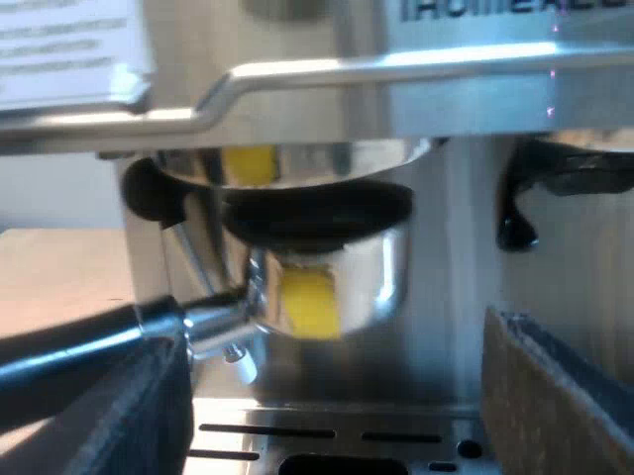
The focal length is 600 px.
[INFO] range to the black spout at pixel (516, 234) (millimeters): 179
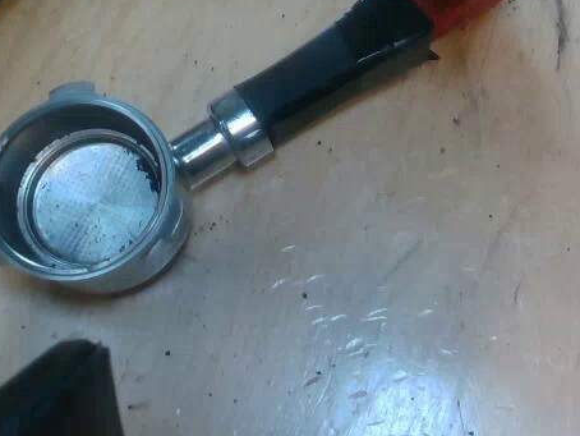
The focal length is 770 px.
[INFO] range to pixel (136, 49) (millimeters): 302
